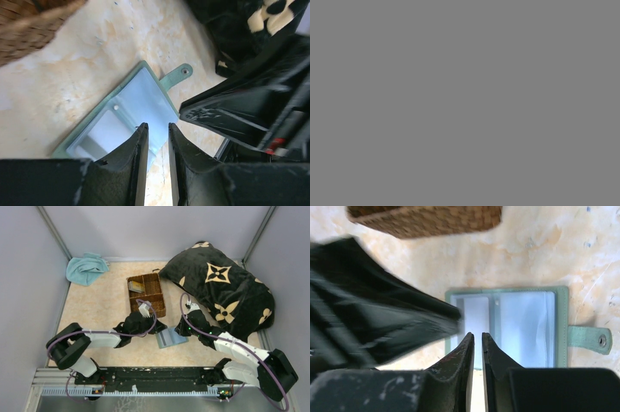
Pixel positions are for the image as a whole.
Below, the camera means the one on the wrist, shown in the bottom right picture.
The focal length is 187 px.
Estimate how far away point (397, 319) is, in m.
0.150
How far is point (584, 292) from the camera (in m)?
0.183
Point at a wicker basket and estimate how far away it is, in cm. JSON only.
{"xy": [426, 220], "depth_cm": 21.1}
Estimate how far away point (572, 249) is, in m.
0.186
